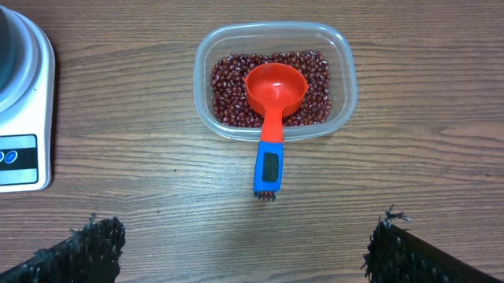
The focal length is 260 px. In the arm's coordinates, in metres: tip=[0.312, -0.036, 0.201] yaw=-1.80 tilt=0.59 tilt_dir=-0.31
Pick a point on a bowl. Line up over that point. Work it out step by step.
Bowl: at (268, 38)
Spot straight below the gripper: (241, 198)
Error right in the image ≈ 0.026 m
Error up in the image ≈ 0.168 m
Image right, in the arm's axes = (cos(yaw), sin(yaw)) = (cos(-1.80), sin(-1.80)) = (-0.227, -0.974)
Image up, in the arm's axes = (-sin(yaw), cos(yaw)) = (0.974, -0.227)
Move = error right · image right + error up · image up = 0.026 · (-0.227, -0.974) + 0.168 · (0.974, -0.227) = (0.158, -0.063) m
Goal = tip + move = (0.312, -0.036) + (0.158, -0.063) = (0.470, -0.099) m
Length of the move = √(0.158² + (-0.063)²) = 0.170 m
Lined up already (within 0.02 m)? 0.170 ≥ 0.02, so no
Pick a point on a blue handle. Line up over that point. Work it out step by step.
Blue handle: at (268, 161)
Spot straight below the gripper: (241, 198)
Error right in the image ≈ 0.021 m
Error up in the image ≈ 0.037 m
Image right, in the arm's axes = (cos(yaw), sin(yaw)) = (cos(-1.80), sin(-1.80)) = (-0.227, -0.974)
Image up, in the arm's axes = (-sin(yaw), cos(yaw)) = (0.974, -0.227)
Move = error right · image right + error up · image up = 0.021 · (-0.227, -0.974) + 0.037 · (0.974, -0.227) = (0.031, -0.029) m
Goal = tip + move = (0.312, -0.036) + (0.031, -0.029) = (0.343, -0.065) m
Length of the move = √(0.031² + (-0.029)²) = 0.042 m
Lined up already (within 0.02 m)? 0.042 ≥ 0.02, so no
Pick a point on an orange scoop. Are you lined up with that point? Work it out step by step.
Orange scoop: at (277, 86)
Spot straight below the gripper: (241, 198)
Error right in the image ≈ 0.040 m
Error up in the image ≈ 0.128 m
Image right, in the arm's axes = (cos(yaw), sin(yaw)) = (cos(-1.80), sin(-1.80)) = (-0.227, -0.974)
Image up, in the arm's axes = (-sin(yaw), cos(yaw)) = (0.974, -0.227)
Move = error right · image right + error up · image up = 0.040 · (-0.227, -0.974) + 0.128 · (0.974, -0.227) = (0.116, -0.068) m
Goal = tip + move = (0.312, -0.036) + (0.116, -0.068) = (0.428, -0.104) m
Length of the move = √(0.116² + (-0.068)²) = 0.134 m
Lined up (within 0.02 m)? 0.134 ≥ 0.02, so no
